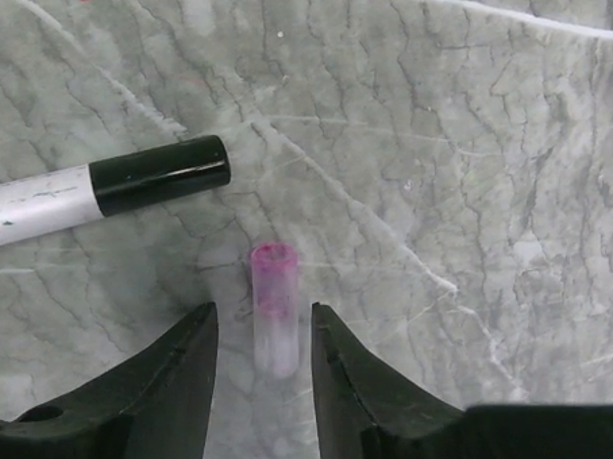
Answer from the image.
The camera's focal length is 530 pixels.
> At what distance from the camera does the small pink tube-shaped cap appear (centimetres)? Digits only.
15
